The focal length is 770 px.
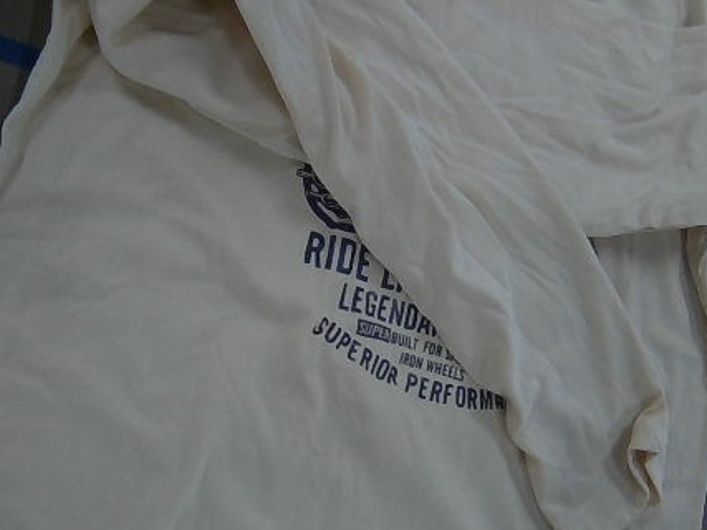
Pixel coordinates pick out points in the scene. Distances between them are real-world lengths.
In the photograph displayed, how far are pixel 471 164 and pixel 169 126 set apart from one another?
0.147 m

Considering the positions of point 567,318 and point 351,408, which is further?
point 567,318

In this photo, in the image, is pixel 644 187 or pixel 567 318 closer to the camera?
pixel 567 318

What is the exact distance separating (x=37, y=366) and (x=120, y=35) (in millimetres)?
140

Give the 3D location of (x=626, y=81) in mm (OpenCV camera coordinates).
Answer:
(154, -103, 445)

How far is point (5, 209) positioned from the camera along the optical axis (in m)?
0.298

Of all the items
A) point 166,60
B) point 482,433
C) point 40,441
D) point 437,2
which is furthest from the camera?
point 437,2

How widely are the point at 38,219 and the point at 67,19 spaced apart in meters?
0.083

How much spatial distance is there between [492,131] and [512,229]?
0.051 metres

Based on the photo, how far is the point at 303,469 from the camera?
13.08 inches

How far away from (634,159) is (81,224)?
297 mm

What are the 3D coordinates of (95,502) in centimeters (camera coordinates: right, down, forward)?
(-10.1, 9.3, 29.5)

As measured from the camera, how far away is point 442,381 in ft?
1.217

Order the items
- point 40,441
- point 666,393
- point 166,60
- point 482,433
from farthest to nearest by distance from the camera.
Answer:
point 666,393 → point 482,433 → point 166,60 → point 40,441

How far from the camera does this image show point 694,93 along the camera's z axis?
18.07 inches

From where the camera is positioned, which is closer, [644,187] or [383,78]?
[383,78]

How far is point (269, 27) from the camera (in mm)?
335

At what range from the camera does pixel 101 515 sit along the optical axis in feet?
0.967

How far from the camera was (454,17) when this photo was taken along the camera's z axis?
1.325ft

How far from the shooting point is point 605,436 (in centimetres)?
40.5

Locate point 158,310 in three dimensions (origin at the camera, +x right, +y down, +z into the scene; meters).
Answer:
(-0.081, 0.019, 0.317)

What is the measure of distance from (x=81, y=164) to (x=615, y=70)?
296 mm

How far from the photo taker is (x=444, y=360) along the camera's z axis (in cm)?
37.3
